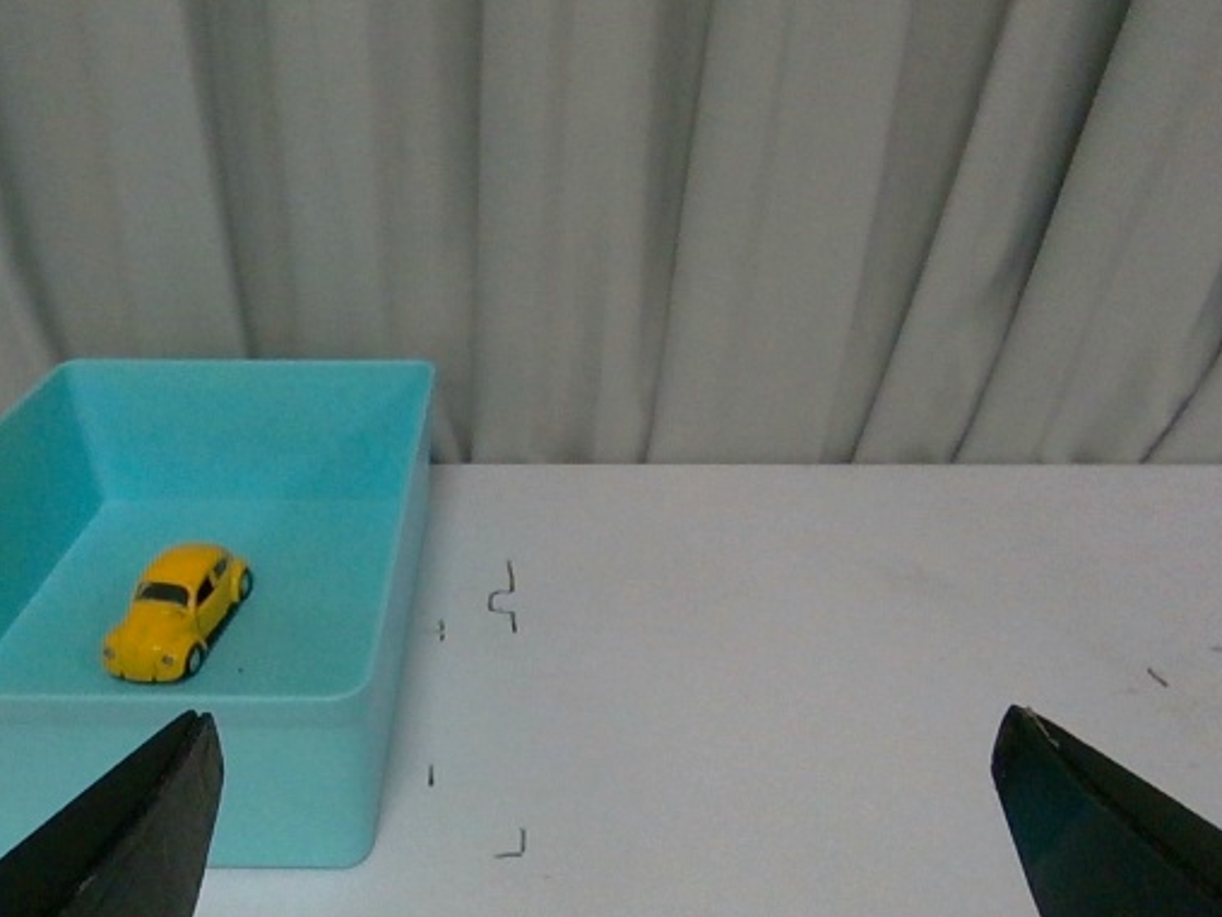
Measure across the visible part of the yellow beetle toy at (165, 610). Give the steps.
True size ≈ 4.4 cm
Edge pixels: (134, 592), (212, 636)
Size in the image = √((212 - 134)² + (636 - 592)²) = 90 px
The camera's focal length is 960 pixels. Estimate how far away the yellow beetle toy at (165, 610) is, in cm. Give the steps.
Distance from the camera = focal length × true size / size in the image = 960 × 4.4 / 90 = 46.9 cm
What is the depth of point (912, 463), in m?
0.668
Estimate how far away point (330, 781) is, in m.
0.353
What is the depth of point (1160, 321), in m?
0.599
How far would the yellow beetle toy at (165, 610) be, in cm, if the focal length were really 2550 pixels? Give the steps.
Distance from the camera = focal length × true size / size in the image = 2550 × 4.4 / 90 = 124.7 cm
